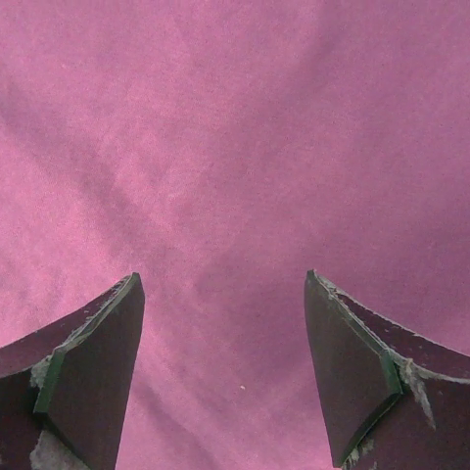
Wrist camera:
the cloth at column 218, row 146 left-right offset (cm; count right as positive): -0.2
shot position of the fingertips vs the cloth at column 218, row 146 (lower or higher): lower
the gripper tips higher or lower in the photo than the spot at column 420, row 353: higher
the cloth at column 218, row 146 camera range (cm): 18.7
